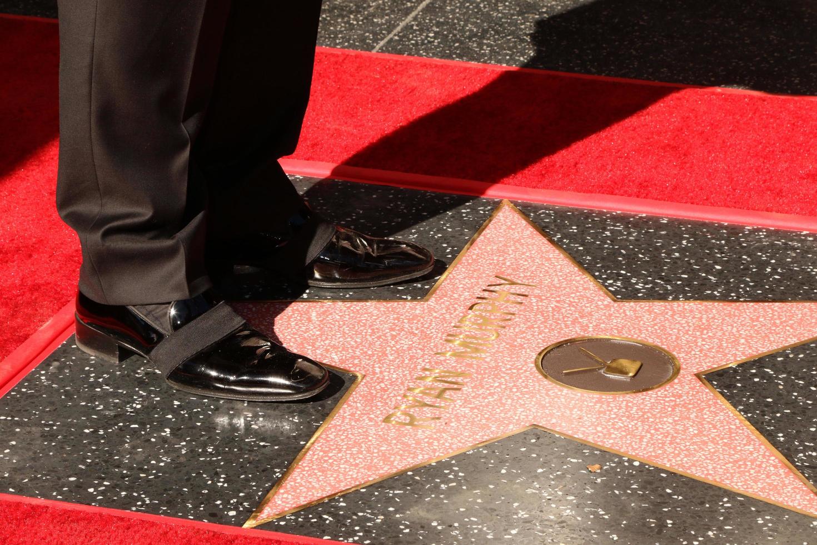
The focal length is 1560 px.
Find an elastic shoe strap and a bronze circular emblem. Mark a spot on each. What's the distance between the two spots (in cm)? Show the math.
Elastic shoe strap: at (195, 337), depth ≈ 170.0 cm
Bronze circular emblem: at (608, 365), depth ≈ 174.9 cm
Gap in the image plane ≈ 45.6 cm
Depth gap = 174.9 − 170.0 = 4.9 cm
Distance = √(gap in the image plane² + depth gap²) = √(45.6² + 4.9²) = 45.9 cm
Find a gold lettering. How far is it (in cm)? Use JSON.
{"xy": [408, 420], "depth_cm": 166.3}
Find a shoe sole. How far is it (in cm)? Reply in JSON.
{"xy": [126, 351], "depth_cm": 178.2}
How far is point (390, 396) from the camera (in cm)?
170.3
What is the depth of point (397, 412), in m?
1.676
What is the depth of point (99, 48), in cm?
155.6
